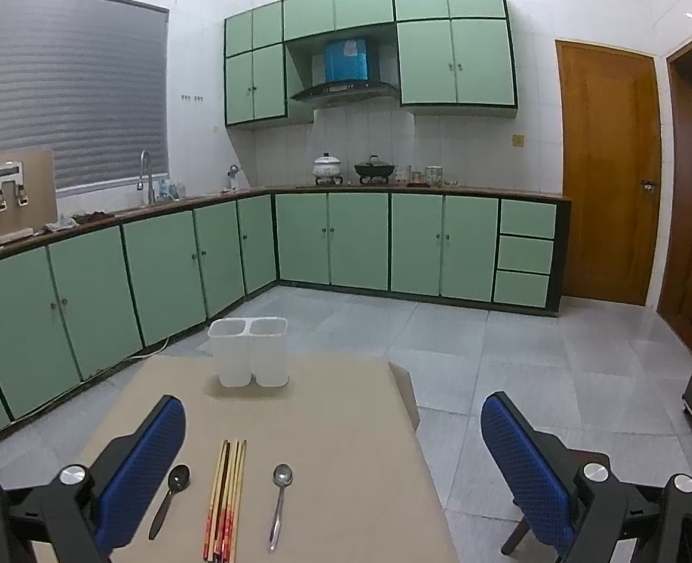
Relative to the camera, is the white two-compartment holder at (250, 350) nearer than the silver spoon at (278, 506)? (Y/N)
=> N
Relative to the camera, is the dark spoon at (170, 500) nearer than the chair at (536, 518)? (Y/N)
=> N
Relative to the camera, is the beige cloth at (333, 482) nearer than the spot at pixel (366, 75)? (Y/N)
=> Y
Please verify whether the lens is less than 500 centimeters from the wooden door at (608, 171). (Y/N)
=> Y
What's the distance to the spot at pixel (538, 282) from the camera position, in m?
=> roughly 2.169 meters
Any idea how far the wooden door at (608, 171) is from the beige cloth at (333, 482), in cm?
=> roughly 290.1 centimeters
